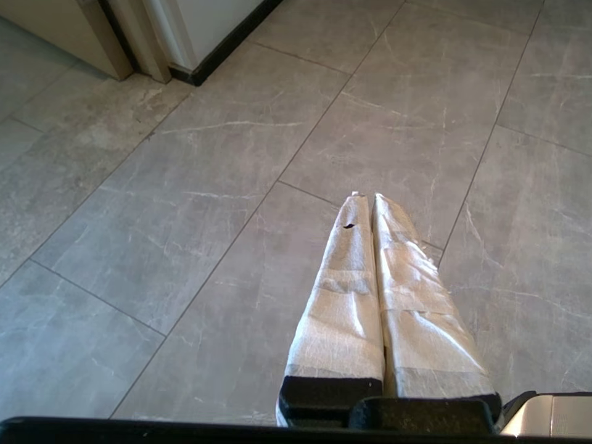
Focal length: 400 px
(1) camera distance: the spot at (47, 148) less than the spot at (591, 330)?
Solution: No.
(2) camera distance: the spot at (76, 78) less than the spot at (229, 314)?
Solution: No.
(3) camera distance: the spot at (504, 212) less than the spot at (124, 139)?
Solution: Yes.
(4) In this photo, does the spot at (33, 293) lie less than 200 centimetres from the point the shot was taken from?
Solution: Yes.
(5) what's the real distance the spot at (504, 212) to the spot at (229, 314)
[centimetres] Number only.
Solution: 62.8
